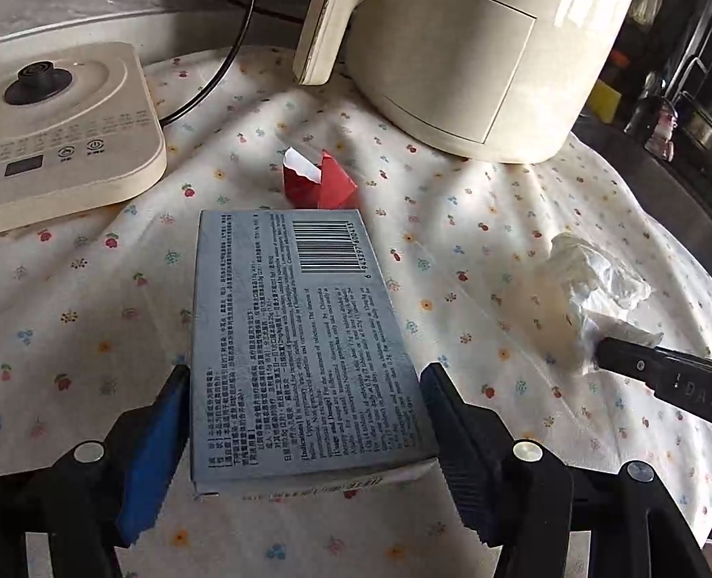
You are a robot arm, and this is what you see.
Q1. Find the depth of the spot at pixel (321, 243).
A1. In camera coordinates, the spot at pixel (321, 243) has a depth of 14.8 cm.

Q2. Let me know the depth of the spot at pixel (484, 497).
A2. The distance between the lens and the spot at pixel (484, 497) is 7.2 cm.

Q3. I want to know how far the spot at pixel (445, 170) is from the camera.
A3. In camera coordinates, the spot at pixel (445, 170) has a depth of 30.5 cm.

Q4. Is the camera closer to the spot at pixel (350, 385) than to the spot at pixel (323, 261)? Write 1 for yes and 0 for no.
A4. 1

Q5. Depth to the spot at pixel (135, 569), please.
A5. The camera's distance to the spot at pixel (135, 569) comes out to 10.7 cm.

Q6. Work out how far the spot at pixel (511, 408) is from the camera's viewpoint.
A6. Seen from the camera, the spot at pixel (511, 408) lies at a depth of 19.3 cm.

Q7. Tell me the distance between the spot at pixel (484, 497) and the spot at pixel (350, 385).
A7. The spot at pixel (350, 385) lies at a distance from the spot at pixel (484, 497) of about 4.9 cm.

